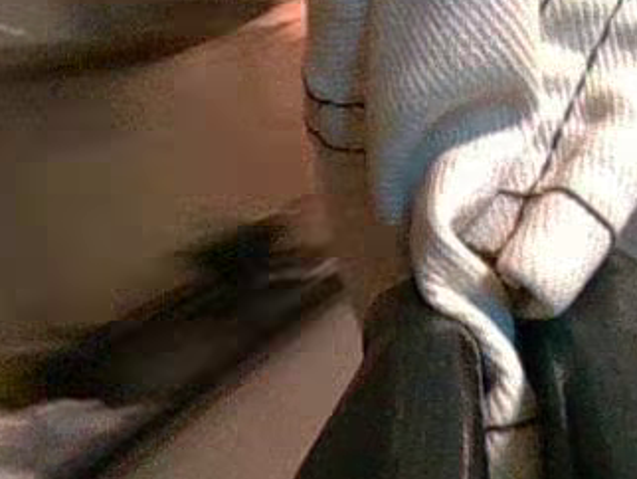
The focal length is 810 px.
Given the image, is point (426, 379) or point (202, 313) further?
point (202, 313)

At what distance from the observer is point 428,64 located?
0.081m

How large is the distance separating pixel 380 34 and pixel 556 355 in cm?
3.8

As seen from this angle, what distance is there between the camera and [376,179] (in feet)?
0.288

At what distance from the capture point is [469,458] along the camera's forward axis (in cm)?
6.4

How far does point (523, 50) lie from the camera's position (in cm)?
7.8

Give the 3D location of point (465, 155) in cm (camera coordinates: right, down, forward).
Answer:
(1.5, -0.9, 8.1)

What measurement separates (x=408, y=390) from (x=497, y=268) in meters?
0.017

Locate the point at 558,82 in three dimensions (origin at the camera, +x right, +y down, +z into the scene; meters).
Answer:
(0.026, -0.017, 0.085)

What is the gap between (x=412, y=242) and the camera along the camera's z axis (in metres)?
0.083

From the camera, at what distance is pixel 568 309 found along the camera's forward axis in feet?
0.247

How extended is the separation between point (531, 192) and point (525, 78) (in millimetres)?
12

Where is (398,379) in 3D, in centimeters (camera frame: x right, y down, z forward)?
(0.7, 1.2, 7.1)

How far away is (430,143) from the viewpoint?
8.4cm

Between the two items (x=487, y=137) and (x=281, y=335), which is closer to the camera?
(x=487, y=137)

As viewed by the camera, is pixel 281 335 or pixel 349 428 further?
pixel 281 335

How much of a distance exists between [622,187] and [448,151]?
0.060ft

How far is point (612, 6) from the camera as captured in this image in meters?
0.087

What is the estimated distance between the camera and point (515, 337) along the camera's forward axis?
3.03 inches

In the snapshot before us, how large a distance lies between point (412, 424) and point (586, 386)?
0.61 inches
